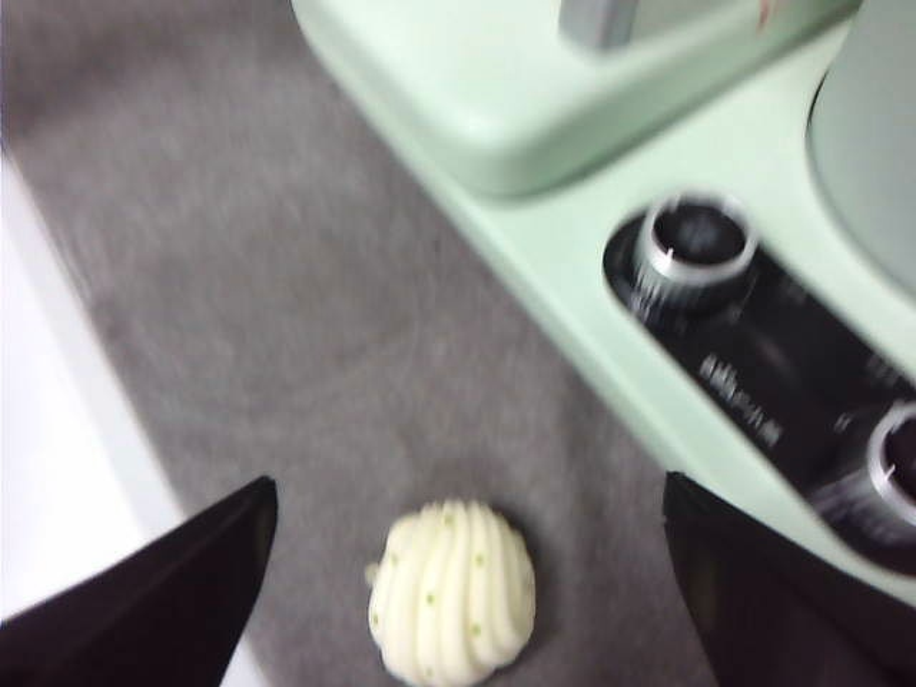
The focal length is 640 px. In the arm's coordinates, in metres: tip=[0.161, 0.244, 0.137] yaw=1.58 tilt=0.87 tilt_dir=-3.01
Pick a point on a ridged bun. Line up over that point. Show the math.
Ridged bun: pixel (451, 587)
Spot straight below the gripper: (509, 570)
Gap right in the image ≈ -0.017 m
Gap up in the image ≈ -0.006 m
Image right, in the arm's axes = (cos(yaw), sin(yaw)) = (cos(1.58), sin(1.58)) = (-0.009, 1.000)
Image up, in the arm's axes = (-sin(yaw), cos(yaw)) = (-1.000, -0.009)
Move = gap right · image right + gap up · image up = -0.017 · (-0.009, 1.000) + (-0.006) · (-1.000, -0.009) = (0.006, -0.017) m
New position = tip + move = (0.161, 0.244) + (0.006, -0.017) = (0.167, 0.227) m
Distance to move = √(0.006² + (-0.017)²) = 0.018 m
Lined up already (within 0.02 m)? 0.018 < 0.02, so yes
